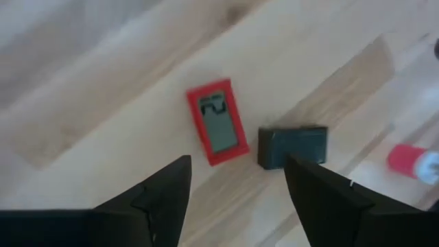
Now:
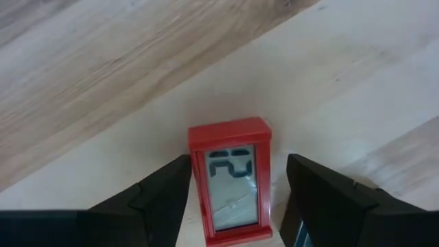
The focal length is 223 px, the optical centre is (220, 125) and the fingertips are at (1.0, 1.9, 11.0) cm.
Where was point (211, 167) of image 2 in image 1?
[202, 109]
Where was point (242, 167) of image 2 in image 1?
[219, 105]
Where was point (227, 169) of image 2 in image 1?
[211, 109]
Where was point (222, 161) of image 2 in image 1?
[207, 104]
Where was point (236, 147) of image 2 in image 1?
[214, 93]
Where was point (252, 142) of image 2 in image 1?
[222, 88]
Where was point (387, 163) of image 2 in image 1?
[314, 107]
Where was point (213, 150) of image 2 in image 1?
[201, 97]
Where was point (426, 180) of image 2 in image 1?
[345, 115]
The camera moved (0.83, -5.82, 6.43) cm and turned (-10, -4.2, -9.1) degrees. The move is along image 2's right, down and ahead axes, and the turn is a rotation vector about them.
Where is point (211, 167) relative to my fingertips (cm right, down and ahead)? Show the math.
In image 1: (202, 109)
Lens distortion: small
Without the rotation = (202, 109) rotated by (10, 4.2, 9.1) degrees = (224, 68)
Shift in y = 68 - 167 = -99 px
Pixels from centre = 68 - 125 = -57 px
Depth = (focal length · move down - pixels from centre · move ahead) / shift = (223 · (-5.82) - (-57) · 6.43) / (-99) = (-1297.86 - (-366.51)) / (-99) = -931.35 / (-99) = 9.4 cm
Right of the camera = (x - centre x) · depth / focal length = (211 - 220) · 9.4 / 223 = -0.4 cm
Down from the camera = (y - centre y) · depth / focal length = (167 - 125) · 9.4 / 223 = 1.8 cm
Offset = (right, down, depth) - fingertips = (-0.4, 1.8, 9.4) - (1.0, 1.9, 11.0) = (-1.4, -0.1, -1.6) cm
If I closed now, would that point be between the fingertips? yes
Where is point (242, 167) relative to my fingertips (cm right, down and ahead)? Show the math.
In image 1: (219, 105)
Lens distortion: small
Without the rotation = (219, 105) rotated by (10, 4.2, 9.1) degrees = (242, 66)
Shift in y = 66 - 167 = -101 px
Pixels from centre = 66 - 125 = -59 px
Depth = (focal length · move down - pixels from centre · move ahead) / shift = (223 · (-5.82) - (-59) · 6.43) / (-101) = (-1297.86 - (-379.37)) / (-101) = -918.49 / (-101) = 9.1 cm
Right of the camera = (x - centre x) · depth / focal length = (242 - 220) · 9.1 / 223 = 0.9 cm
Down from the camera = (y - centre y) · depth / focal length = (167 - 125) · 9.1 / 223 = 1.7 cm
Offset = (right, down, depth) - fingertips = (0.9, 1.7, 9.1) - (1.0, 1.9, 11.0) = (-0.1, -0.2, -1.9) cm
If I closed now, would that point be between the fingertips? yes
